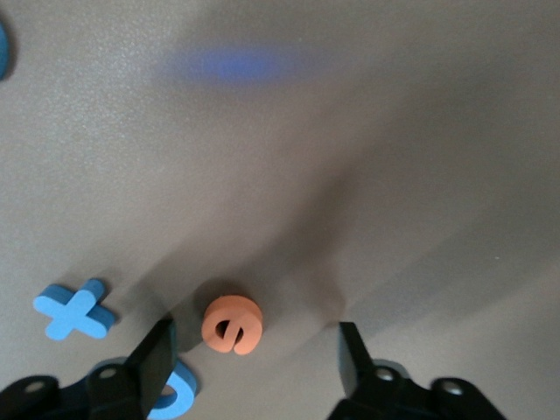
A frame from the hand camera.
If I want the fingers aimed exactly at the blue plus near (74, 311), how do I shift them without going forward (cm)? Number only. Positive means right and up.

-7.3, +2.3

